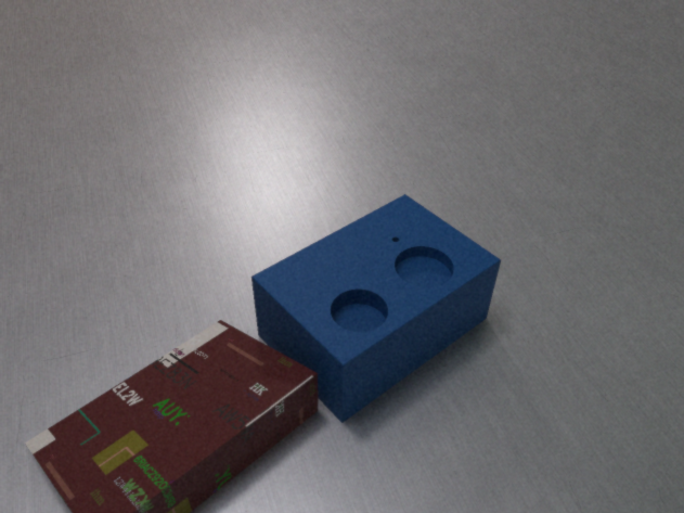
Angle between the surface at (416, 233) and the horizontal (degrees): 0 degrees
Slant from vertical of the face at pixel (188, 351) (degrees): 70 degrees
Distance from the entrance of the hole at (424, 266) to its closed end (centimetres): 1 cm
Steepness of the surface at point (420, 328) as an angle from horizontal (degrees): 90 degrees
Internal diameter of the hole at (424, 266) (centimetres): 4 cm
